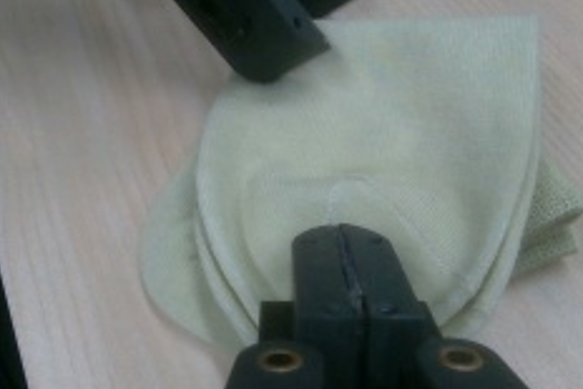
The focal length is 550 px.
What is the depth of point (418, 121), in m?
0.12
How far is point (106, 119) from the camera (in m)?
0.16
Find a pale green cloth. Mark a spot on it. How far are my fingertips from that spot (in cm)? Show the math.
Where the fingertips would meet: pixel (328, 265), depth ≈ 11.2 cm
Pale green cloth: pixel (385, 144), depth ≈ 12.0 cm
Ahead = object depth - fingertip depth = 12.0 - 11.2 = 0.8 cm
Right of the fingertips ≈ 1.3 cm
Down from the fingertips ≈ -2.6 cm
Straight-line distance = sqrt(ahead^2 + right^2 + down^2) = sqrt(0.8^2 + 1.3^2 + (-2.6)^2) = 3.0 cm
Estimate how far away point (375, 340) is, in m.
0.07
